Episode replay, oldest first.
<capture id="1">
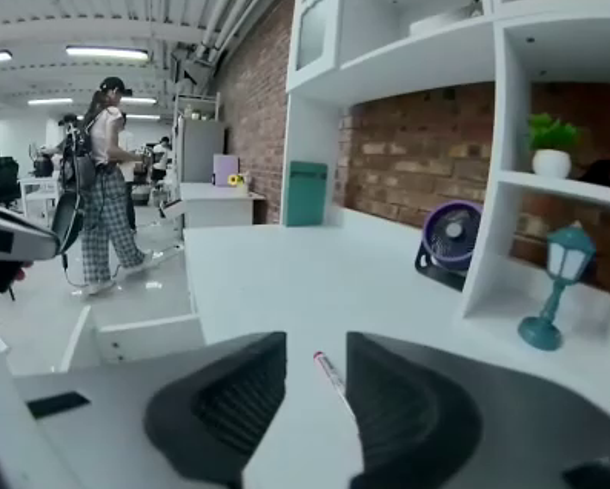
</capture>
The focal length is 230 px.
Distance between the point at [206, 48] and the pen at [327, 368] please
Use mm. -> Measured point to point, the point at [206, 48] and the pen at [327, 368] are 3520mm apart.
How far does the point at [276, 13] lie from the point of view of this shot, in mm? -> Measured from the camera, the point at [276, 13] is 1367mm away.
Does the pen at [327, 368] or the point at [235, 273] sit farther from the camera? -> For the pen at [327, 368] versus the point at [235, 273], the deeper object is the point at [235, 273].
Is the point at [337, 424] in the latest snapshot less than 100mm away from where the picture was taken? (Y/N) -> N
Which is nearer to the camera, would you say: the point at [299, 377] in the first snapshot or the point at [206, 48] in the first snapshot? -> Of the point at [299, 377] in the first snapshot and the point at [206, 48] in the first snapshot, the camera is closer to the point at [299, 377] in the first snapshot.
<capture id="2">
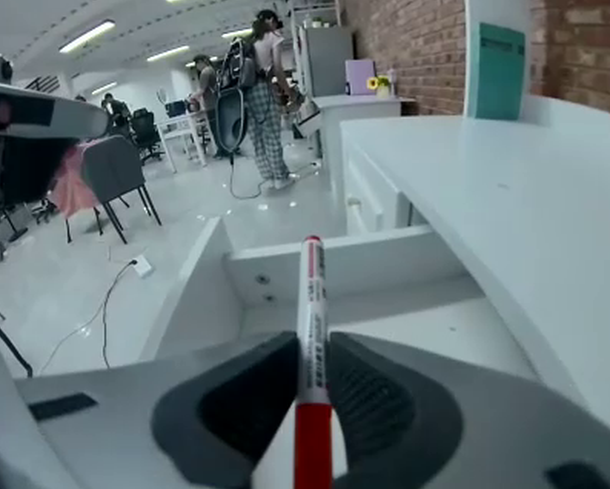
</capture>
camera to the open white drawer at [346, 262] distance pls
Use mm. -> Looking through the camera, the open white drawer at [346, 262] is about 235mm away.
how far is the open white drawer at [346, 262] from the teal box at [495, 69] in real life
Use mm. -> The open white drawer at [346, 262] lies at a distance from the teal box at [495, 69] of about 643mm.
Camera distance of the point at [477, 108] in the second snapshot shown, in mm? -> The point at [477, 108] in the second snapshot shown is at a depth of 446mm.
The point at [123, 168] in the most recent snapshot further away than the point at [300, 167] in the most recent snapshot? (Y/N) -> N
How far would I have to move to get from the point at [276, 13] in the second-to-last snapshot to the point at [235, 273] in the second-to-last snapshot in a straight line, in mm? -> distance from the point at [276, 13] in the second-to-last snapshot to the point at [235, 273] in the second-to-last snapshot is roughly 2136mm
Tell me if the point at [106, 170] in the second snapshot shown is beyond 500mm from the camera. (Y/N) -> Y
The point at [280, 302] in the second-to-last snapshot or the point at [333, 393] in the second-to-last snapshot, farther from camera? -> Seen from the camera, of the point at [280, 302] in the second-to-last snapshot and the point at [333, 393] in the second-to-last snapshot the further one is the point at [280, 302] in the second-to-last snapshot.
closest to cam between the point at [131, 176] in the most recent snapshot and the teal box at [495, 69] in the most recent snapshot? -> Measured from the camera, the closer of the point at [131, 176] in the most recent snapshot and the teal box at [495, 69] in the most recent snapshot is the teal box at [495, 69] in the most recent snapshot.
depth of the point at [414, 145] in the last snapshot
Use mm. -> The depth of the point at [414, 145] in the last snapshot is 306mm.
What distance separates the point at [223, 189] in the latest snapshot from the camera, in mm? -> The picture puts the point at [223, 189] in the latest snapshot at a depth of 2291mm.
